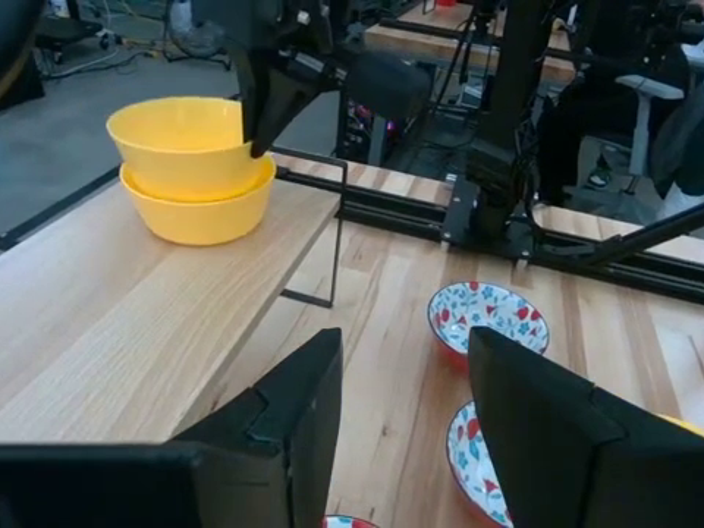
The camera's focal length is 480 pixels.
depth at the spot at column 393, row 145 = 265.8 centimeters
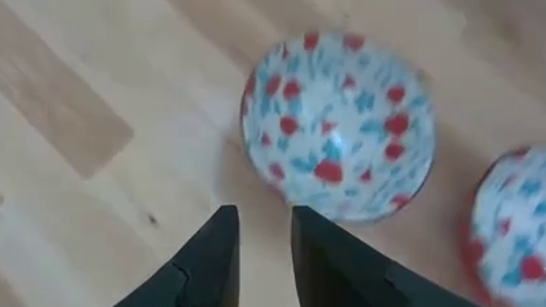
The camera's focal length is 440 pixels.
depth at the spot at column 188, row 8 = 32.6 centimeters
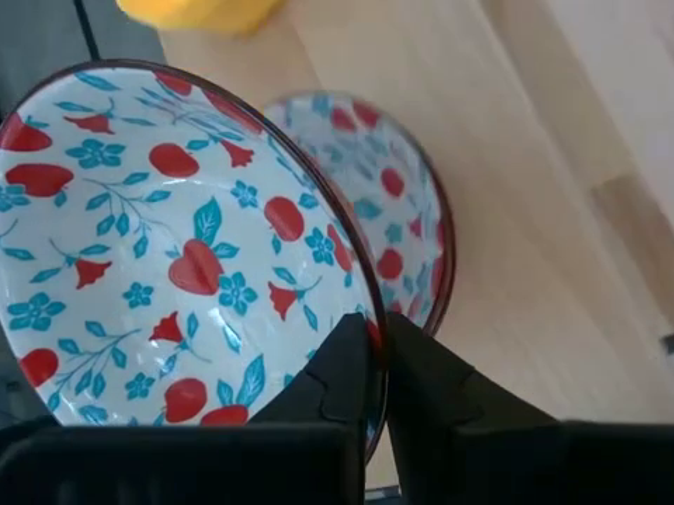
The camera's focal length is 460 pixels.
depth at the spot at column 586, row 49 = 30.6 centimeters
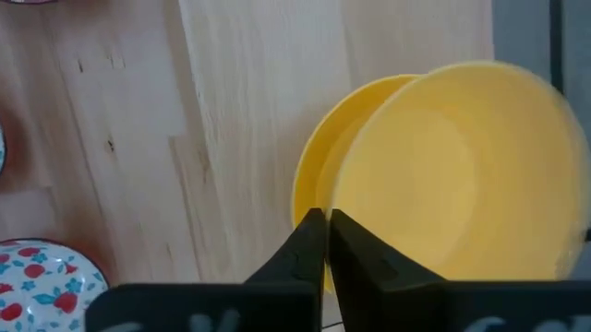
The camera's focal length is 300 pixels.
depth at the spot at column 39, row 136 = 27.2 centimeters
